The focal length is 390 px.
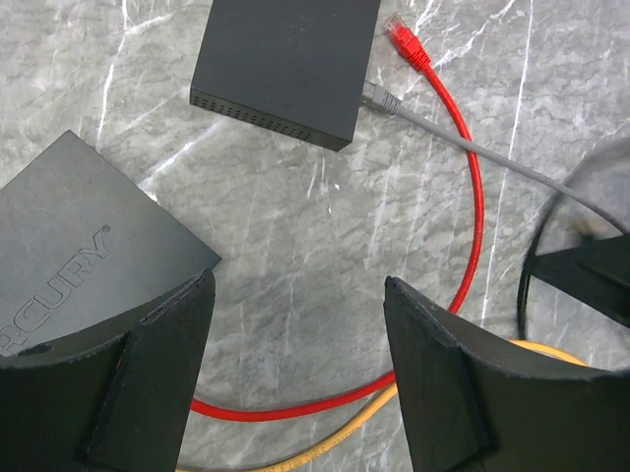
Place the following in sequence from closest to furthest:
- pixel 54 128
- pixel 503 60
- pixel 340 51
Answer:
pixel 54 128, pixel 340 51, pixel 503 60

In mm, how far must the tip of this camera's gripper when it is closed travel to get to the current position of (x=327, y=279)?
109

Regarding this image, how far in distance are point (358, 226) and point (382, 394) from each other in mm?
117

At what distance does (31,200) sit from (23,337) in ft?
0.215

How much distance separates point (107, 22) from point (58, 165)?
94mm

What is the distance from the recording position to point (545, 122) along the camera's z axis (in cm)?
32.8

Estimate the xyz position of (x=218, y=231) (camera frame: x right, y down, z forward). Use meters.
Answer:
(-0.058, -0.004, 0.235)

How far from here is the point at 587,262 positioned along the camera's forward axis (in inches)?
10.89

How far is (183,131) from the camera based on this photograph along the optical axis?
0.230 meters

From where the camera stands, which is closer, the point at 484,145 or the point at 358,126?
the point at 358,126

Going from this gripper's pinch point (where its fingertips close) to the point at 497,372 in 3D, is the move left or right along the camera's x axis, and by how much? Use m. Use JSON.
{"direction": "right", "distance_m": 0.035}

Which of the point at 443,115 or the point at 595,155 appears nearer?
the point at 443,115

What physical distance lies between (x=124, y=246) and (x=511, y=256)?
11.05 inches

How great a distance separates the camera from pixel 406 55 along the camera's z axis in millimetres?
277

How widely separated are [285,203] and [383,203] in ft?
0.234

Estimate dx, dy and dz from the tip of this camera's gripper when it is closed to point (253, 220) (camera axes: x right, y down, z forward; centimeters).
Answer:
(-3.2, -2.9, 9.3)

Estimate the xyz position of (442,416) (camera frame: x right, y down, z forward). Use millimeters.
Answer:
(28, 39, 84)

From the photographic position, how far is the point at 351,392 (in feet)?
0.844

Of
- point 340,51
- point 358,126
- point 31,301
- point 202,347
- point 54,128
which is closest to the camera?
point 202,347

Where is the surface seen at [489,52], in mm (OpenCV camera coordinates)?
(143, -151, 310)

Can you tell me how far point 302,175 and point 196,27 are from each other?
0.366ft

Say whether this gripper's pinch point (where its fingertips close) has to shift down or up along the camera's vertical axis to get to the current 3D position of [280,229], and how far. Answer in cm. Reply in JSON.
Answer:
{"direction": "up", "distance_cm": 2.3}

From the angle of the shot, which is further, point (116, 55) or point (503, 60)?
point (503, 60)

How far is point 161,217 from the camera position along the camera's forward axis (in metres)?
0.202

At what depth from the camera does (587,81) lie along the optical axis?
0.347m

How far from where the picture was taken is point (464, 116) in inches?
11.78

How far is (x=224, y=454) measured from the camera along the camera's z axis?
0.231 metres
